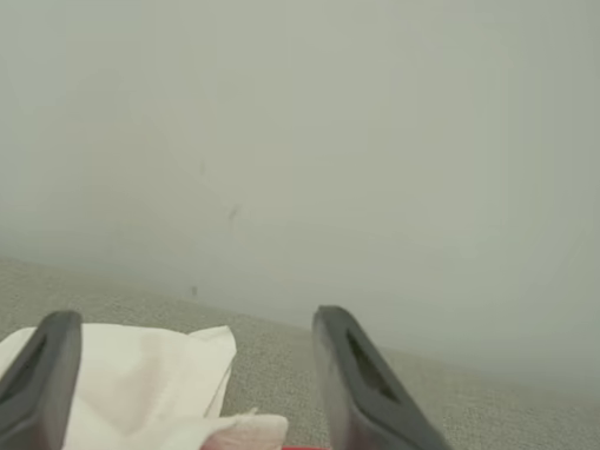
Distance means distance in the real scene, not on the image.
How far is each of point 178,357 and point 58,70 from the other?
375 mm

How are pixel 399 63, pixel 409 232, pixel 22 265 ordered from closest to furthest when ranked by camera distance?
pixel 22 265
pixel 399 63
pixel 409 232

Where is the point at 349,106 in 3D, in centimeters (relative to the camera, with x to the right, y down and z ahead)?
(3.6, -8.9, 46.8)

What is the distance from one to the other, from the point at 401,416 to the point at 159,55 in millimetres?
442

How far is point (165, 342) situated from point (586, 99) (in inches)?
14.47

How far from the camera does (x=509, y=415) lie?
0.33m

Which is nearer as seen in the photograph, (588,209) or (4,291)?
(4,291)

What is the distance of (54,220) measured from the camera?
1.776ft

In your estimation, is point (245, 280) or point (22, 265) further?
point (245, 280)

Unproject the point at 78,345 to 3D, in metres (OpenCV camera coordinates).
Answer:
(-0.042, 0.023, 0.103)

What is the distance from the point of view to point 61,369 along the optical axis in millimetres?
92

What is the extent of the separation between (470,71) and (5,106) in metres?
0.39

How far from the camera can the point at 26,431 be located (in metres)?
0.08

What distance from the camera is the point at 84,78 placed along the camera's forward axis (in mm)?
487

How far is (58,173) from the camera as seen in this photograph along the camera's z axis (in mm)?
523

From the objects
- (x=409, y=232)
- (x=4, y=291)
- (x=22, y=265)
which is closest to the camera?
(x=4, y=291)

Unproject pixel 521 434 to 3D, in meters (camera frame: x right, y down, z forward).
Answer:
(0.121, 0.114, 0.316)

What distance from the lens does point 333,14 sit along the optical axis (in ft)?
1.47

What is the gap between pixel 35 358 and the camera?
0.09 meters

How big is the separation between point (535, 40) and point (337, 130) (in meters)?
0.14

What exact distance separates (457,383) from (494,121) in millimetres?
204

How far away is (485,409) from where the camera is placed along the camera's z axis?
0.33 metres

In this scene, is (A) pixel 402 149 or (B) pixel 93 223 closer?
(A) pixel 402 149
